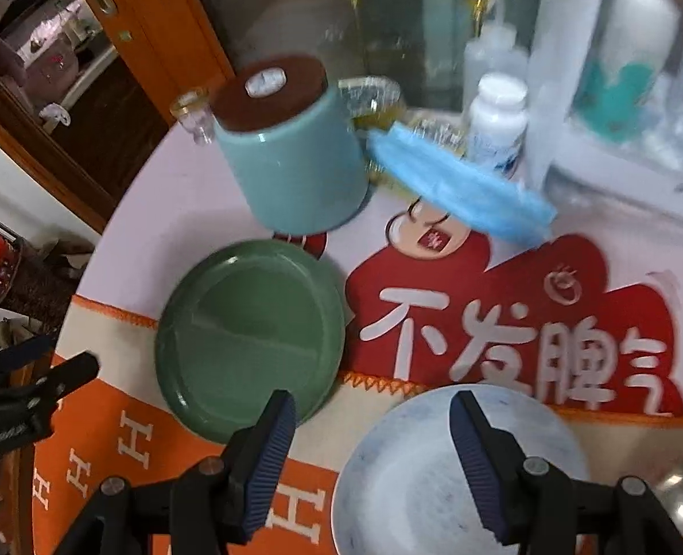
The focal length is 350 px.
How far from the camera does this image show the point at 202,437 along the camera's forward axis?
24.7 cm

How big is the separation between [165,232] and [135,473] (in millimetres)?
262

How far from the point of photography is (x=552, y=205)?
10.82 inches

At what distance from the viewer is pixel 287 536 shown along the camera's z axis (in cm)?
21.4

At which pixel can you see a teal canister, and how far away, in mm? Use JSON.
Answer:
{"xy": [297, 164], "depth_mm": 245}

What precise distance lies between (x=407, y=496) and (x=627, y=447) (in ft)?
0.61

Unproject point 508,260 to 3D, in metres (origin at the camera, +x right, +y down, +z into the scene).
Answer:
(0.142, -0.017, 0.276)

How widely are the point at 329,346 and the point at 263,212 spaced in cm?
13.3

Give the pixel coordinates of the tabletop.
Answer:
[233,198]

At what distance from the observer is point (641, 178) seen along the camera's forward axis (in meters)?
0.18

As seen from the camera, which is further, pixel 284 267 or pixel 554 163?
pixel 284 267

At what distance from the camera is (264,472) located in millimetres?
71

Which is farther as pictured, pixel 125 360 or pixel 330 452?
pixel 125 360

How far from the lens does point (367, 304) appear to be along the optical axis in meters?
0.28

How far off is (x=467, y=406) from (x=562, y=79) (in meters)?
0.21

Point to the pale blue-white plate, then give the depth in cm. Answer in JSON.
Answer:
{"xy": [457, 514], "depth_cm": 19.4}

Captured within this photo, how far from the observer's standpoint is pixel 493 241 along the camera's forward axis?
286mm

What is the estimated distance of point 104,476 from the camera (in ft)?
0.85

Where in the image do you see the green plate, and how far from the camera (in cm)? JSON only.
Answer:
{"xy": [251, 336], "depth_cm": 28.7}

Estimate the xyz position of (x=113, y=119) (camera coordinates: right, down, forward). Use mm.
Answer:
(-832, -583, 979)
